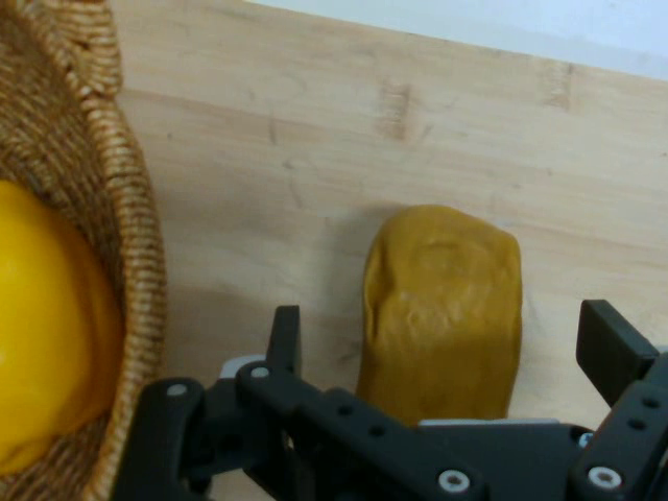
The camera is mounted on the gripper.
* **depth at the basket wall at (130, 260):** 169 mm
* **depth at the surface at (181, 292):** 247 mm
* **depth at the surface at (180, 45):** 261 mm
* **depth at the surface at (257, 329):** 246 mm
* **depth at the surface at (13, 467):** 194 mm
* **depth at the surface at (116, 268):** 222 mm
